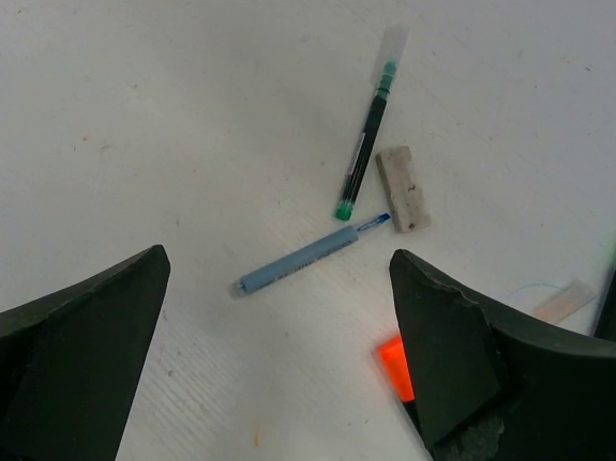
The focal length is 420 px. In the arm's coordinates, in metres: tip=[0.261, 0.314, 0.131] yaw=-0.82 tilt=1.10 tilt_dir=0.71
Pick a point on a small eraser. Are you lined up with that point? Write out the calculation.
Small eraser: pixel (403, 188)
Going straight down, the gripper lands at: (271, 276)
Error right in the image ≈ 0.082 m
Error up in the image ≈ 0.057 m
Image right, in the arm's axes = (cos(yaw), sin(yaw)) = (cos(-0.82), sin(-0.82)) = (0.682, -0.731)
Image up, in the arm's axes = (-sin(yaw), cos(yaw)) = (0.731, 0.682)
Move = error right × image right + error up × image up = 0.082 × (0.682, -0.731) + 0.057 × (0.731, 0.682) = (0.098, -0.021) m
Goal = tip + move = (0.261, 0.314) + (0.098, -0.021) = (0.359, 0.293) m
Length of the move = √(0.098² + (-0.021)²) = 0.100 m
Lined up (within 0.02 m)? 0.100 ≥ 0.02, so no
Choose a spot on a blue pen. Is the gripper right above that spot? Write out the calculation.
Blue pen: pixel (301, 262)
Going straight down, the gripper lands at: (271, 276)
Error right in the image ≈ 0.018 m
Error up in the image ≈ 0.009 m
Image right, in the arm's axes = (cos(yaw), sin(yaw)) = (cos(-0.82), sin(-0.82)) = (0.682, -0.731)
Image up, in the arm's axes = (-sin(yaw), cos(yaw)) = (0.731, 0.682)
Move = error right × image right + error up × image up = 0.018 × (0.682, -0.731) + 0.009 × (0.731, 0.682) = (0.019, -0.007) m
Goal = tip + move = (0.261, 0.314) + (0.019, -0.007) = (0.280, 0.307) m
Length of the move = √(0.019² + (-0.007)²) = 0.02025 m
Lined up (within 0.02 m)? 0.02025 ≥ 0.02, so no
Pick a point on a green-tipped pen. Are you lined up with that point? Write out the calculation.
Green-tipped pen: pixel (365, 148)
Going straight down, the gripper lands at: (271, 276)
Error right in the image ≈ 0.059 m
Error up in the image ≈ 0.084 m
Image right, in the arm's axes = (cos(yaw), sin(yaw)) = (cos(-0.82), sin(-0.82)) = (0.682, -0.731)
Image up, in the arm's axes = (-sin(yaw), cos(yaw)) = (0.731, 0.682)
Move = error right × image right + error up × image up = 0.059 × (0.682, -0.731) + 0.084 × (0.731, 0.682) = (0.102, 0.014) m
Goal = tip + move = (0.261, 0.314) + (0.102, 0.014) = (0.363, 0.328) m
Length of the move = √(0.102² + 0.014²) = 0.103 m
Lined up (within 0.02 m)? 0.103 ≥ 0.02, so no
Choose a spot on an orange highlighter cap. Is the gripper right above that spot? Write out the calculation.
Orange highlighter cap: pixel (393, 367)
Going straight down, the gripper lands at: (271, 276)
Error right in the image ≈ 0.073 m
Error up in the image ≈ -0.052 m
Image right, in the arm's axes = (cos(yaw), sin(yaw)) = (cos(-0.82), sin(-0.82)) = (0.682, -0.731)
Image up, in the arm's axes = (-sin(yaw), cos(yaw)) = (0.731, 0.682)
Move = error right × image right + error up × image up = 0.073 × (0.682, -0.731) + (-0.052) × (0.731, 0.682) = (0.012, -0.089) m
Goal = tip + move = (0.261, 0.314) + (0.012, -0.089) = (0.273, 0.225) m
Length of the move = √(0.012² + (-0.089)²) = 0.090 m
Lined up (within 0.02 m)? 0.090 ≥ 0.02, so no
